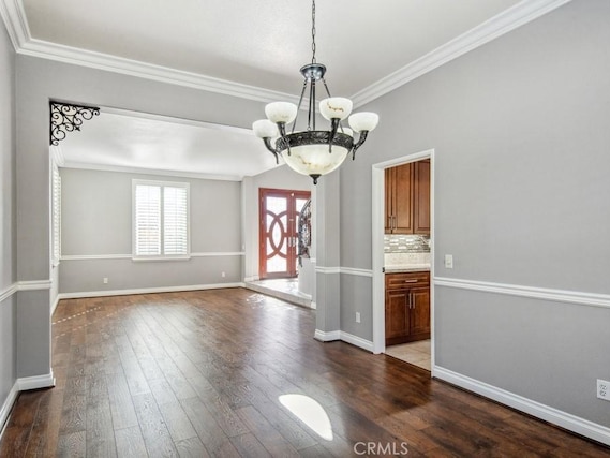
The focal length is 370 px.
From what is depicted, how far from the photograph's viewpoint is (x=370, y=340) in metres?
4.26

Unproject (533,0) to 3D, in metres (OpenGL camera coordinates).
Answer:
(1.60, 1.60, -2.62)

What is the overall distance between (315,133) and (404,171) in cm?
283

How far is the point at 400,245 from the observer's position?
4913mm

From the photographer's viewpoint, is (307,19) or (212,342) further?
(212,342)

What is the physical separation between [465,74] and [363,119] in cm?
164

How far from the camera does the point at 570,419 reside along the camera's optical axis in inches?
97.5

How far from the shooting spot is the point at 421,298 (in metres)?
4.56

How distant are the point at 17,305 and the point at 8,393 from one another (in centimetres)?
70

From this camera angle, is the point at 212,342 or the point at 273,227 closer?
the point at 212,342

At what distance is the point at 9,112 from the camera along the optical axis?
9.70 feet

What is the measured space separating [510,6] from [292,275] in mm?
8186

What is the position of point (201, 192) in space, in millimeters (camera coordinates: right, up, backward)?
(-2534, 888, -9136)

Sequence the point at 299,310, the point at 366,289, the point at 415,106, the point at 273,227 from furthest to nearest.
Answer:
the point at 273,227 > the point at 299,310 > the point at 366,289 > the point at 415,106

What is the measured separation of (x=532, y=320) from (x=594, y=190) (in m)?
0.98

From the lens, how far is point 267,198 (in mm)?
9778

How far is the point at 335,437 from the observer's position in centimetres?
242

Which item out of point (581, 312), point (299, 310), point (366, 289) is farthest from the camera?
point (299, 310)

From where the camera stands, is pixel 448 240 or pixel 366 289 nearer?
pixel 448 240

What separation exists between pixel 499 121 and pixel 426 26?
952 millimetres

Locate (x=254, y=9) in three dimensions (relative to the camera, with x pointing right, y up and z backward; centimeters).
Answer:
(-37, 160, -273)

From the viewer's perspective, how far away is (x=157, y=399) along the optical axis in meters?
3.02

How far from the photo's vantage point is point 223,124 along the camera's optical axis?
4.07 metres
